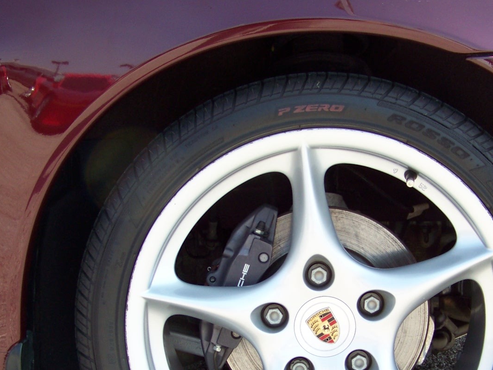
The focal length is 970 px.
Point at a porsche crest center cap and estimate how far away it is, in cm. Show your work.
Pixel: (325, 326)
Endpoints: (297, 339), (351, 313)
Span in pixels = sqrt((351 - 297)^2 + (339 - 313)^2) = 60 px
True span: about 7.7 cm
Distance from the camera = focal length * true span / span in pixels = 970 * 7.7 / 60 = 124.5 cm
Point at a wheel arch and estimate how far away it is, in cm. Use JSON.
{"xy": [298, 55], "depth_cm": 124.4}
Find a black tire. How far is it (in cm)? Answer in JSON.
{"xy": [258, 122], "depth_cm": 117.8}
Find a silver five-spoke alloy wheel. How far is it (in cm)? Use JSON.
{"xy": [299, 341], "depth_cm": 125.0}
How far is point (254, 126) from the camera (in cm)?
117.8
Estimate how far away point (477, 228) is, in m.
1.218
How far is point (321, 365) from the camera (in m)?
1.257
